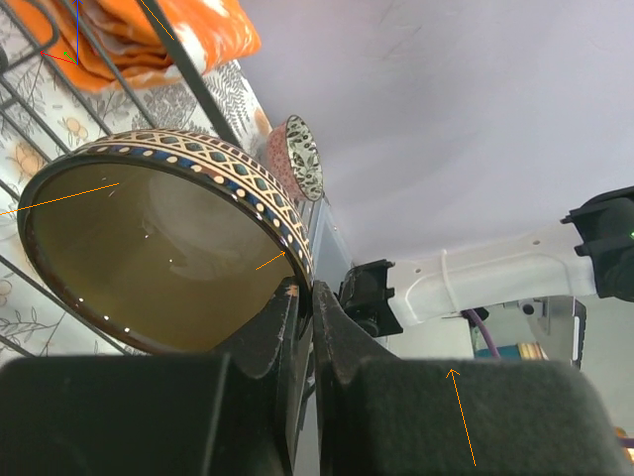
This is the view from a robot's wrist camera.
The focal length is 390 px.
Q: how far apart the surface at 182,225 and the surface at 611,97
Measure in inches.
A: 25.3 in
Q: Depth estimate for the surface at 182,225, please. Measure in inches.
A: 6.8 in
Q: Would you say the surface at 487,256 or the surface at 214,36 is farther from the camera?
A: the surface at 487,256
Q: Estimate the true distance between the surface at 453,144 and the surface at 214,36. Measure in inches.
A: 17.4 in
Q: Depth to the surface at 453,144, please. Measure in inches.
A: 24.6 in
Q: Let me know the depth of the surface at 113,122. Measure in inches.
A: 11.7 in
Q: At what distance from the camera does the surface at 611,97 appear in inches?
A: 21.4 in
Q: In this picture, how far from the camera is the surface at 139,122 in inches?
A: 12.8 in
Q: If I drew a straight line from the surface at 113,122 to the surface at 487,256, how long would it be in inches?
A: 14.3 in
